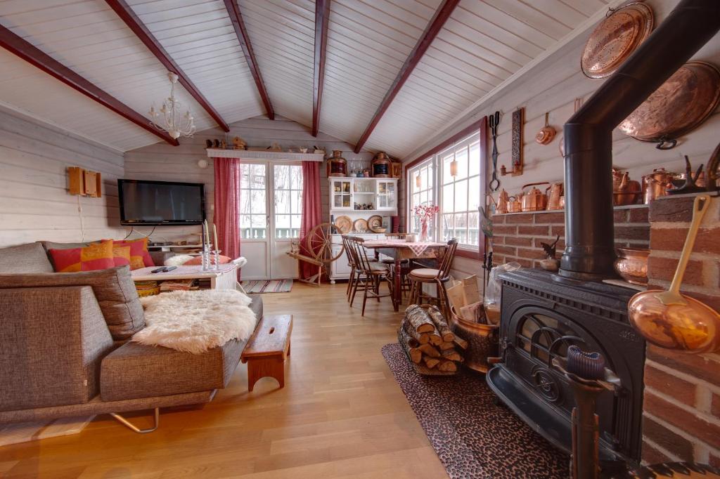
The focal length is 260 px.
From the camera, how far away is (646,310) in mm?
690

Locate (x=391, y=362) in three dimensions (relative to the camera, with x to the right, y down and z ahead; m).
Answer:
(0.25, 0.94, 2.03)

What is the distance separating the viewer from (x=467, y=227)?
119 inches

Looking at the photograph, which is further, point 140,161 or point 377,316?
point 140,161

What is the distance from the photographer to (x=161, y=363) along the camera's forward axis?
134cm

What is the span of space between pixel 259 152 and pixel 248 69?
4.71 ft

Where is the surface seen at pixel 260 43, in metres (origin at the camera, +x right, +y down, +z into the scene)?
(-1.14, -2.26, 3.04)

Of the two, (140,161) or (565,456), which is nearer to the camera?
(565,456)

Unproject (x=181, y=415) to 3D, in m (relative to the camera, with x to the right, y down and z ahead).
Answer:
(-1.01, 0.99, 1.49)

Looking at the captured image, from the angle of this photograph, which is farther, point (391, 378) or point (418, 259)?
point (418, 259)

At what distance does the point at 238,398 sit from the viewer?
1643 mm

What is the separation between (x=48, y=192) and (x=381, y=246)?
395cm

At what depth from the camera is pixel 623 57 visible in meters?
1.35

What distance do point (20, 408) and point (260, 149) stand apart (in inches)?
174

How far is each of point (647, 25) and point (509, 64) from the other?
0.89m

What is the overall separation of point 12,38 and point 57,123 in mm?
1480

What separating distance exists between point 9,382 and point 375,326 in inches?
92.6

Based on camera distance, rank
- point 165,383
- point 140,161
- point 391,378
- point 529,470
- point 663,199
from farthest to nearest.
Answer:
point 140,161
point 391,378
point 165,383
point 529,470
point 663,199

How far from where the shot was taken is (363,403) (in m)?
1.58

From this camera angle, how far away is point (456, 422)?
142 cm

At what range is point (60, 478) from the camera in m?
1.11

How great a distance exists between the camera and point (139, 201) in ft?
13.9

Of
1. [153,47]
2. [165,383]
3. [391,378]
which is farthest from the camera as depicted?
[153,47]
